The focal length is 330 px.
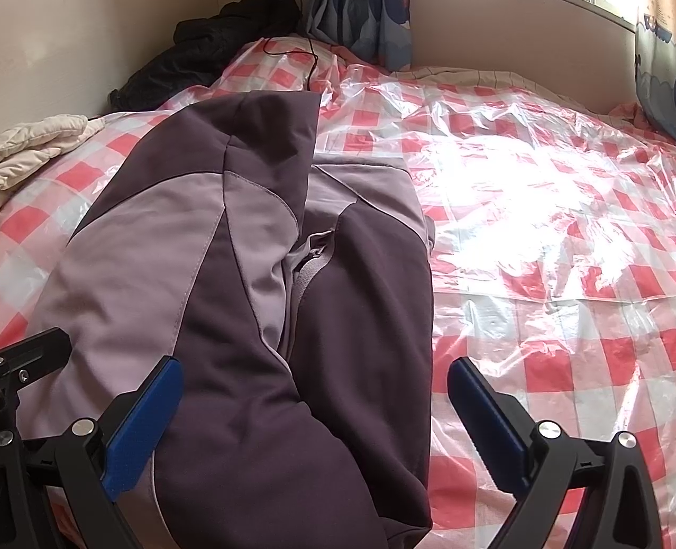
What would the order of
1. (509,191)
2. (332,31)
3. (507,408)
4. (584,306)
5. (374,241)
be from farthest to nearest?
(332,31) > (509,191) > (584,306) > (374,241) > (507,408)

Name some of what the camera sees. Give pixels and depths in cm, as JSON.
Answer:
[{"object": "plastic cover", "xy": [526, 176], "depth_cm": 49.9}, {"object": "jacket", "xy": [262, 303], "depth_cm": 15.5}, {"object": "bed", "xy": [553, 250], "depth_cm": 36.1}]

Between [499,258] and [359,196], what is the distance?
21.3 cm

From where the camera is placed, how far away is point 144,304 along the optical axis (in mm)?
126

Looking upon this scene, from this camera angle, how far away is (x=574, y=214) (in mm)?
415

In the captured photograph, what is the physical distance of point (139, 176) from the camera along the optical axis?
7.24 inches

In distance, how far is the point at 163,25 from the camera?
26.58 inches

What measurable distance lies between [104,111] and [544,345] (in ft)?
3.301

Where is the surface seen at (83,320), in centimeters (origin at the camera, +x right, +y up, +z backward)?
(-11.9, -2.3, -11.8)

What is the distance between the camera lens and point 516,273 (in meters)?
0.339

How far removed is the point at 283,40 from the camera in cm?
73.2

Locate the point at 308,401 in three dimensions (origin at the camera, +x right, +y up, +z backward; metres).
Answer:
(-0.013, -0.059, -0.143)

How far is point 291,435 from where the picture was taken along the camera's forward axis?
0.404 feet

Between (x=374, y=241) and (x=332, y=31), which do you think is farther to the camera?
(x=332, y=31)

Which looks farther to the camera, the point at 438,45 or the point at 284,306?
the point at 438,45

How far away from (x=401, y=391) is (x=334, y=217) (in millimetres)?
118

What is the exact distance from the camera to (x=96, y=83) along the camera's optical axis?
55.2 cm

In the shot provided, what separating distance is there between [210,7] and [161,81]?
0.602 metres
